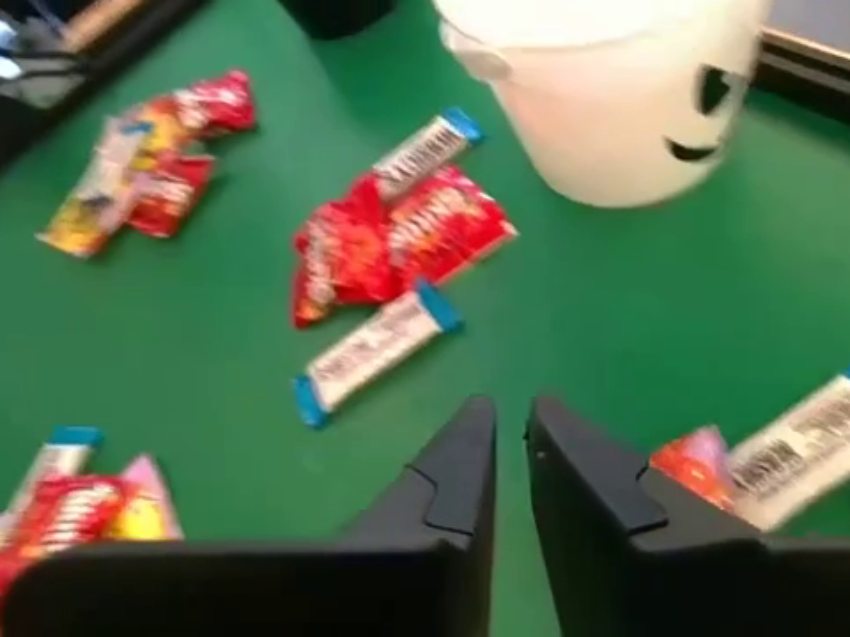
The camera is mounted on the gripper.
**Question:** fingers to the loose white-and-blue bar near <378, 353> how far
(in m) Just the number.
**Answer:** 0.196

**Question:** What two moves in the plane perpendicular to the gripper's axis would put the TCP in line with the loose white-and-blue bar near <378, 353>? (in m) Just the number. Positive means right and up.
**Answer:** [-0.054, -0.065]

